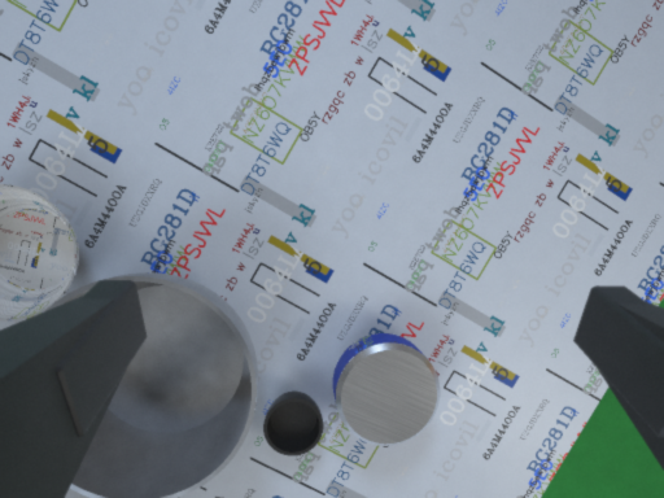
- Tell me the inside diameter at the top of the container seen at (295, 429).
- 4.3 centimeters.
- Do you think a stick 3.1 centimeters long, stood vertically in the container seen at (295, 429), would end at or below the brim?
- No.
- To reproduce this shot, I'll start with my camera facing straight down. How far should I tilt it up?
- 7°.
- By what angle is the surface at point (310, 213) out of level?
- 0°.
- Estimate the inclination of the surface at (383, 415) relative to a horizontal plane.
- 0°.
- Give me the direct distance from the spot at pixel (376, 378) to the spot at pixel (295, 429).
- 9.0 centimeters.
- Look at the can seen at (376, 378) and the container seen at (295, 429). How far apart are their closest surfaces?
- 1.4 centimeters.
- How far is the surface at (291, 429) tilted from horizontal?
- 0°.
